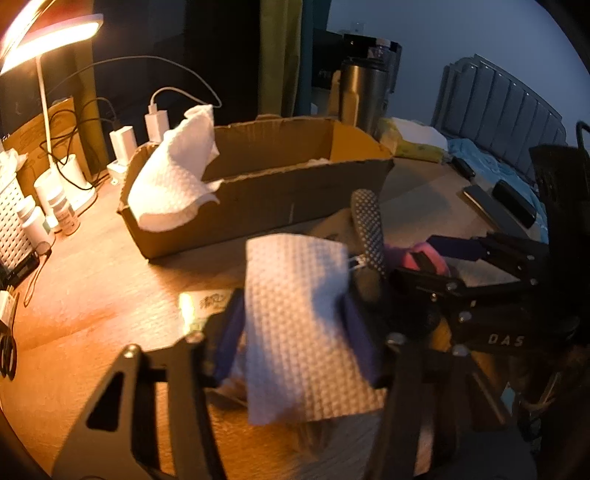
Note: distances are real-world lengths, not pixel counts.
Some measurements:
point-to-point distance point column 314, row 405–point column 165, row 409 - 100 mm
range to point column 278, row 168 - 298 mm
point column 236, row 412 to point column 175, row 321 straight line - 80 mm
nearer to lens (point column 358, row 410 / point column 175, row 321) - point column 358, row 410
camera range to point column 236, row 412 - 105 mm
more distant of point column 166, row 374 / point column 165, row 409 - point column 165, row 409
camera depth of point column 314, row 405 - 82 mm
